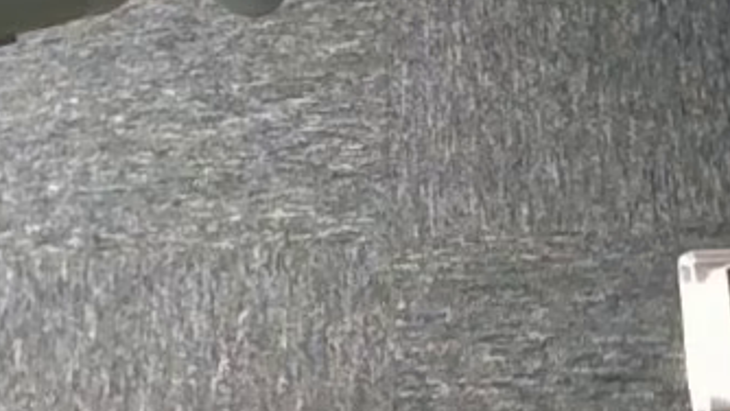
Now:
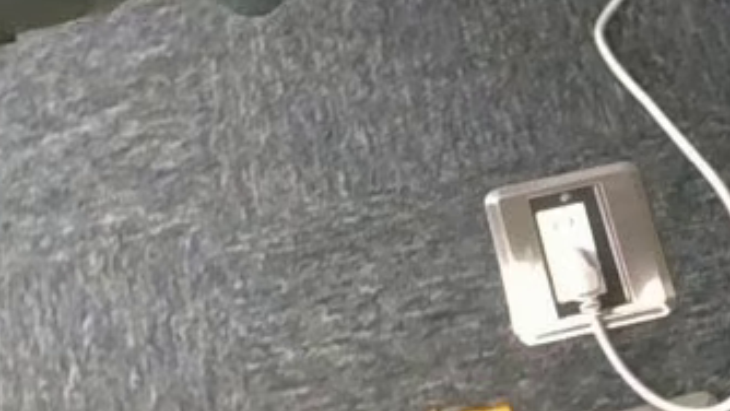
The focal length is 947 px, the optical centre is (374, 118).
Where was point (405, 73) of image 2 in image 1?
[609, 108]
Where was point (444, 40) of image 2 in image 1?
[657, 78]
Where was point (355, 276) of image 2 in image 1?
[525, 319]
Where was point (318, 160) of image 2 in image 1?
[502, 188]
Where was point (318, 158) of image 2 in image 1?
[502, 185]
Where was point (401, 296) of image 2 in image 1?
[571, 348]
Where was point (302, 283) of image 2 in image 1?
[468, 315]
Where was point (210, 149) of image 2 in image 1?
[391, 158]
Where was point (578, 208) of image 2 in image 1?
out of view
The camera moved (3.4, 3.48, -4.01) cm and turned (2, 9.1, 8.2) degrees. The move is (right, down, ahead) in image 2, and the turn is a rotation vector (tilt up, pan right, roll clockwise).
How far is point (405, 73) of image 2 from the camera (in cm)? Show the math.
Match in image 1: (609, 108)
Lens distortion: small
With the camera's turn undone = (609, 108) rotated by (-2, -9.1, -8.2) degrees = (453, 119)
Shift in x = 453 - 405 = 48 px
Pixels from centre = 453 - 374 = 79 px
Depth = (focal length × move right - pixels from centre × move ahead) / shift = (947 × 3.4 - 79 × (-4.01)) / 48 = (3219.8 - (-316.79)) / 48 = 3536.59 / 48 = 73.7 cm
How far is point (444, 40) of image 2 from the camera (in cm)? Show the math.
Match in image 1: (657, 78)
Lens distortion: small
With the camera's turn undone = (657, 78) rotated by (-2, -9.1, -8.2) degrees = (494, 84)
Shift in x = 494 - 444 = 50 px
Pixels from centre = 494 - 374 = 120 px
Depth = (focal length × move right - pixels from centre × move ahead) / shift = (947 × 3.4 - 120 × (-4.01)) / 50 = (3219.8 - (-481.2)) / 50 = 3701 / 50 = 74.0 cm
